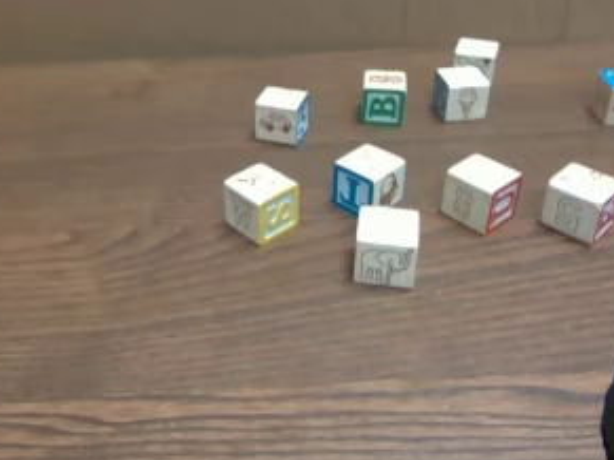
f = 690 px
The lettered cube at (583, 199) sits 14 inches from the camera.
